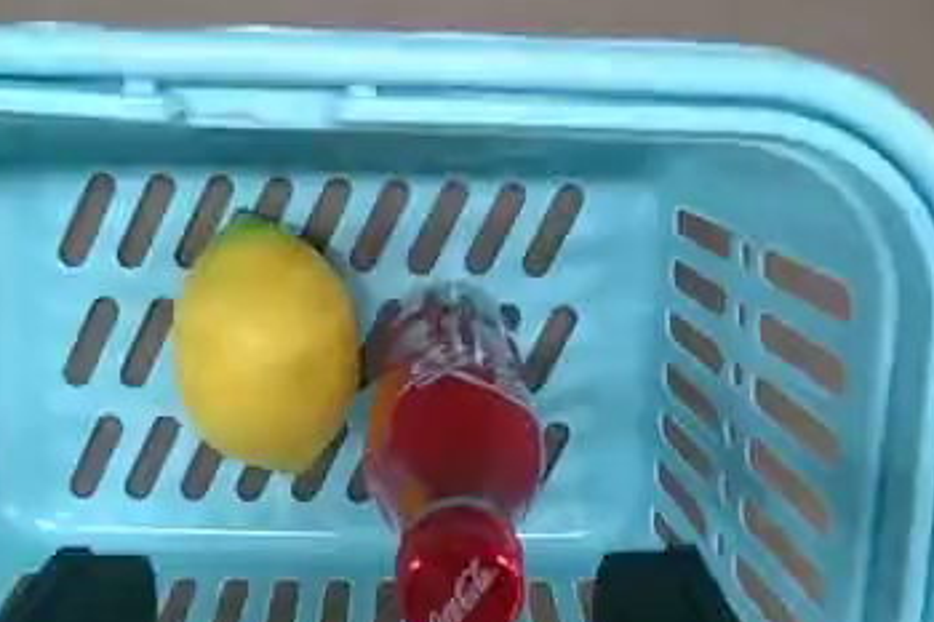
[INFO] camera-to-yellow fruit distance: 33.8 centimetres.
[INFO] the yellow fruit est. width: 6.8 centimetres.
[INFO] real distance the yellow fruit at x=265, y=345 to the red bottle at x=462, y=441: 9.9 centimetres.
